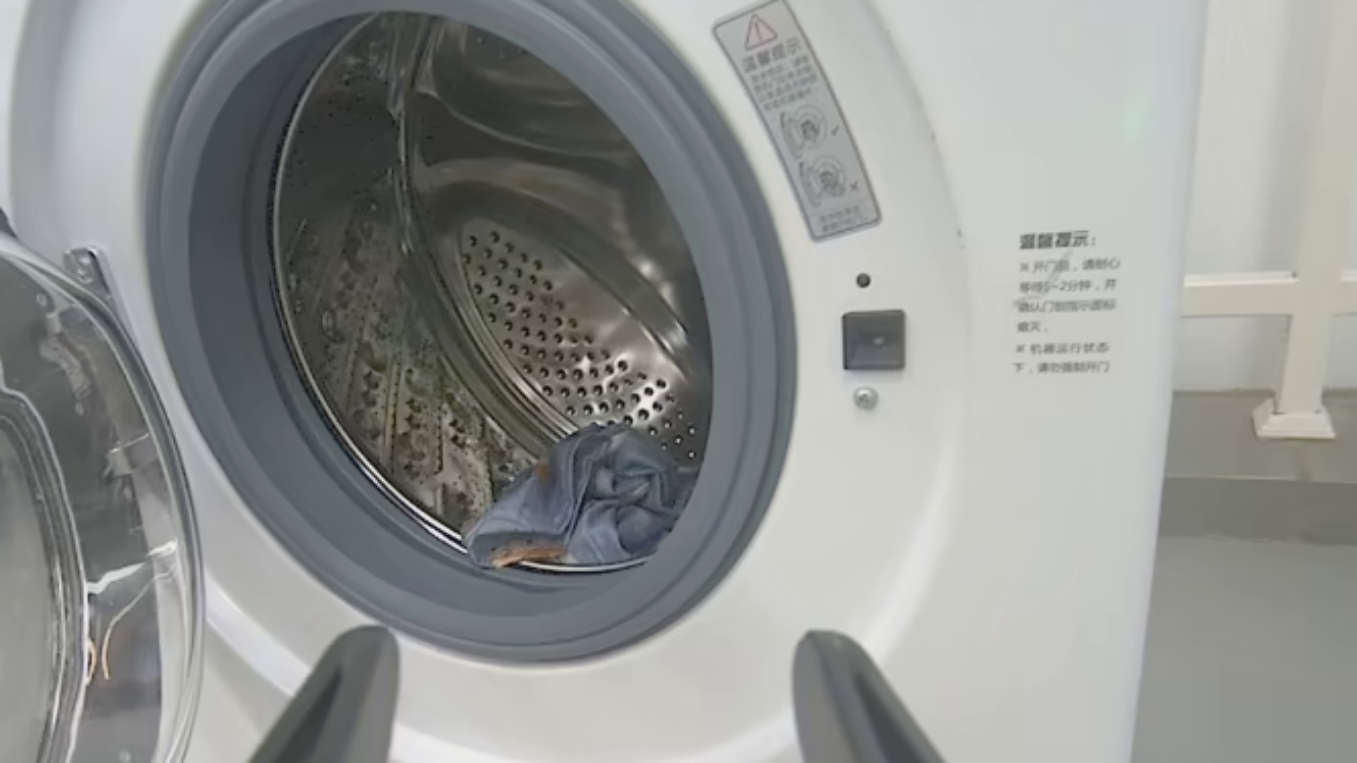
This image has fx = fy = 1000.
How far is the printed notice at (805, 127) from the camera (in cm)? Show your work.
Physical size: about 8.0 cm
Endpoints: (750, 10), (854, 232)
Apparent size = sqrt((854 - 750)^2 + (232 - 10)^2) = 245 px
Distance from the camera = focal length * physical size / apparent size = 1000 * 8.0 / 245 = 32.7 cm
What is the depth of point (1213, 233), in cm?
98.6
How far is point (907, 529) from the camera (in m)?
0.376
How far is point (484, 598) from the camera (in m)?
0.532
